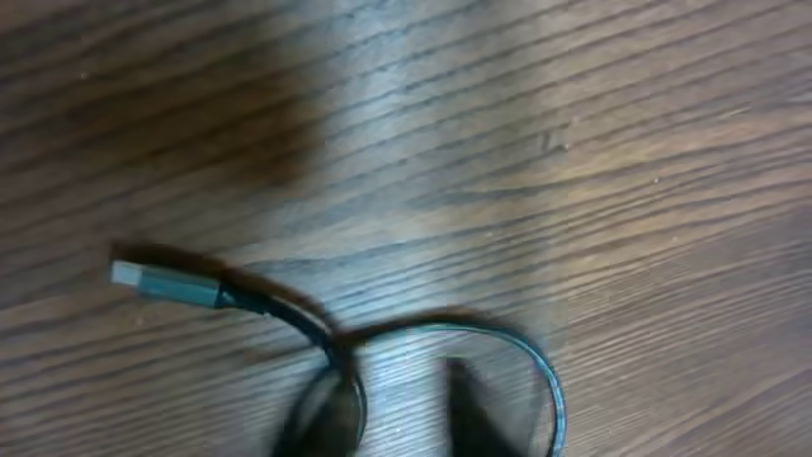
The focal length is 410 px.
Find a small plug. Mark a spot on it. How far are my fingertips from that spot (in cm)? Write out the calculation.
Where the fingertips would meet: at (403, 375), depth ≈ 9.5 cm
Small plug: at (161, 283), depth ≈ 12.0 cm
Ahead = object depth - fingertip depth = 12.0 - 9.5 = 2.5 cm
Right of the fingertips ≈ -7.1 cm
Down from the fingertips ≈ -1.8 cm
Straight-line distance = √(ahead² + right² + down²) = √(2.5² + (-7.1)² + (-1.8)²) = 7.7 cm
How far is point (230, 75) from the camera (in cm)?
10.8
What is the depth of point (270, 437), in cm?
15.7
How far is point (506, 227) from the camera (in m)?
0.148
